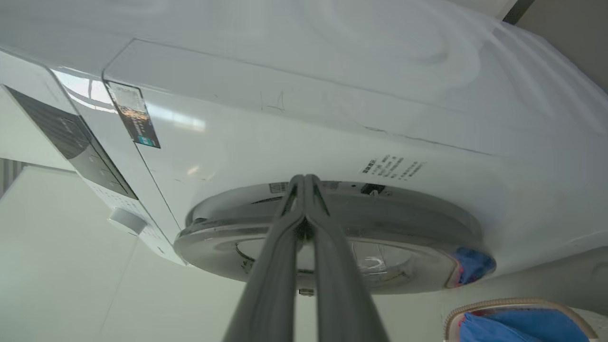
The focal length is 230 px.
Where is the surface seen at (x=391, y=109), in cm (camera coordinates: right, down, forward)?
(7.8, -5.1, 20.3)

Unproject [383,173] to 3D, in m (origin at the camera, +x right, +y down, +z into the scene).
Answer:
(0.073, 0.004, 0.211)

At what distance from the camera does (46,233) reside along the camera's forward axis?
2.935 ft

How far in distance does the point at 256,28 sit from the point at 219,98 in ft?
0.38

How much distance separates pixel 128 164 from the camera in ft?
0.75

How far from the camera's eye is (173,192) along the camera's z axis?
265 mm

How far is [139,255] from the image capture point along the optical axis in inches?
36.54

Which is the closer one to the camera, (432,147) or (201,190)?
(432,147)

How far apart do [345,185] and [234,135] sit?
0.371 ft

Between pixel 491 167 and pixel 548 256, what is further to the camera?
pixel 548 256

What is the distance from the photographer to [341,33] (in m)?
0.27

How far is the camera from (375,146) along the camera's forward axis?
0.18m

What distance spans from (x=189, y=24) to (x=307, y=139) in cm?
15.4

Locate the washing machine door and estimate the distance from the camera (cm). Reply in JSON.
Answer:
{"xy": [403, 223], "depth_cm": 21.7}

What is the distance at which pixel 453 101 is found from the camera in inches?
9.31

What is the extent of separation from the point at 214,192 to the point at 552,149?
35.7 cm

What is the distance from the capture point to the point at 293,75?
0.20 metres

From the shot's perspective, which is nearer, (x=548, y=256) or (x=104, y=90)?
(x=104, y=90)
